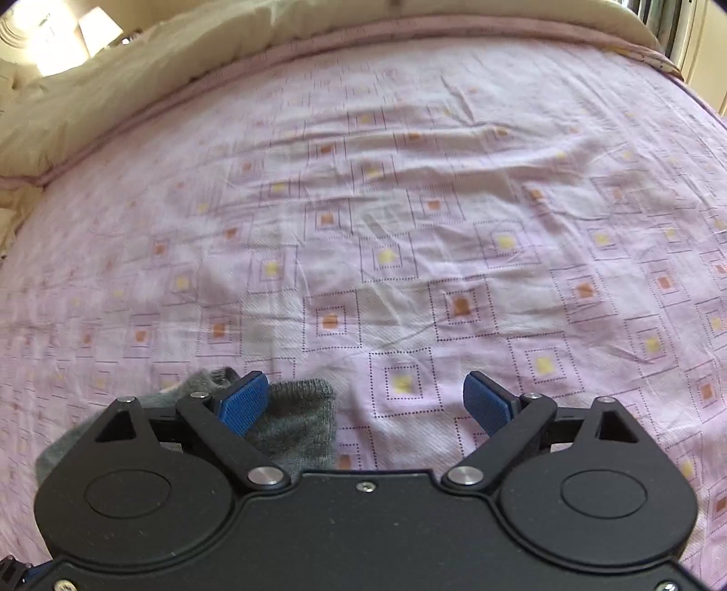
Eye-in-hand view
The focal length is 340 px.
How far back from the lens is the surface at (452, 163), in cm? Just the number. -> 25.8
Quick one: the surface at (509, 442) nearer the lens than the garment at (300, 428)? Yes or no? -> Yes
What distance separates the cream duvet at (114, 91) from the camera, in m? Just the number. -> 0.431
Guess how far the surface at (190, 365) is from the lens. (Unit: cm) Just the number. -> 21.0
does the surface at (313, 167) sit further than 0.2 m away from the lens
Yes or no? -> Yes
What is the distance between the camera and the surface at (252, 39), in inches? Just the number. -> 17.0
